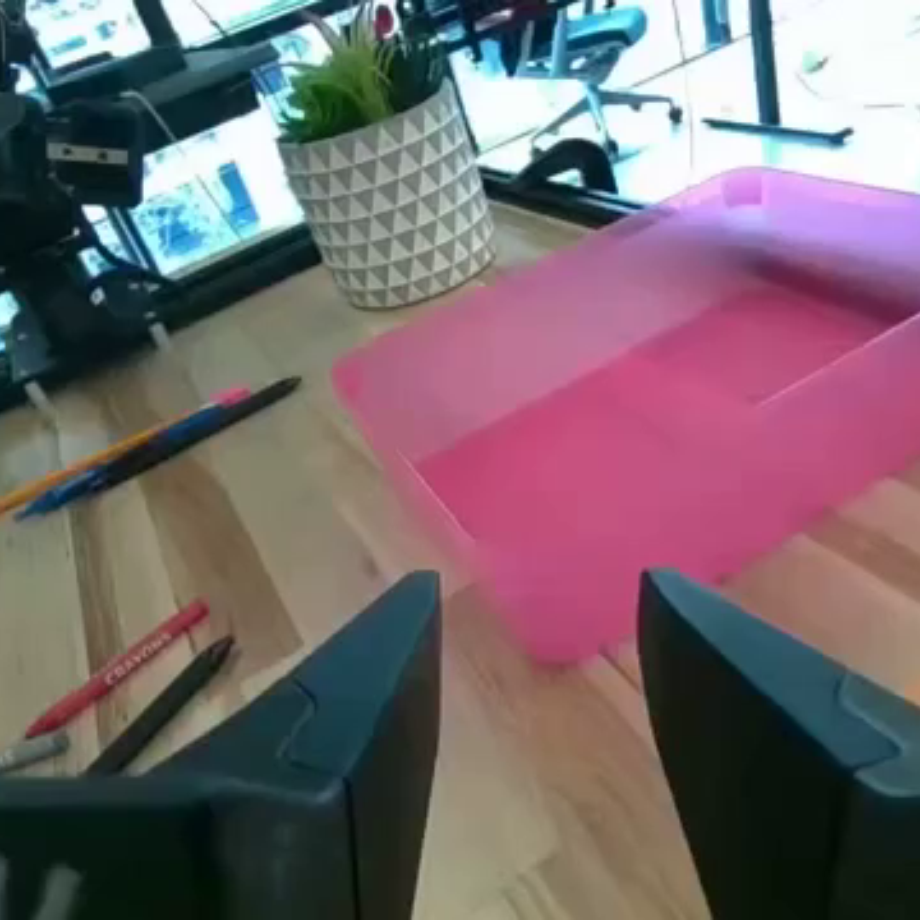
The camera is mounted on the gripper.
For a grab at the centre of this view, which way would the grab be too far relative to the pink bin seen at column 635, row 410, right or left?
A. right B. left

B

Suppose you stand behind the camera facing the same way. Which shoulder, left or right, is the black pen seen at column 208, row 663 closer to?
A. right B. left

B

